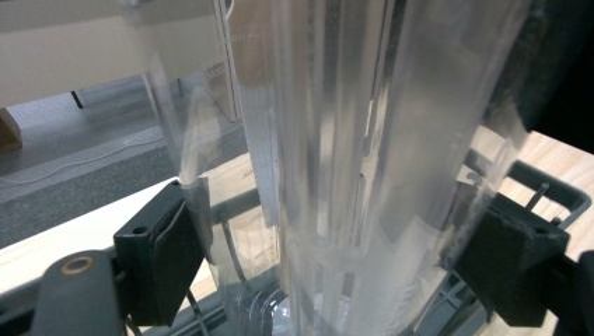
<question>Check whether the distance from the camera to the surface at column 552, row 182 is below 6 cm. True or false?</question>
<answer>false</answer>
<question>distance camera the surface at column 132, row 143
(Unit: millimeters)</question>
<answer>Maybe 1439 mm.</answer>
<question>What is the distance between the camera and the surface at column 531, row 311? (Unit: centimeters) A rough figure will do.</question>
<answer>It's roughly 7 cm from the lens.</answer>
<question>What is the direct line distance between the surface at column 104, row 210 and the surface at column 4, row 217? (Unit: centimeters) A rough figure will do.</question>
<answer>Estimated: 123 cm.</answer>
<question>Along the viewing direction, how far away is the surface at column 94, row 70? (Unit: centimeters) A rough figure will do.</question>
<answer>It's 119 cm away.</answer>
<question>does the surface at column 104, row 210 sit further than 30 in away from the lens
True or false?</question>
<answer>false</answer>
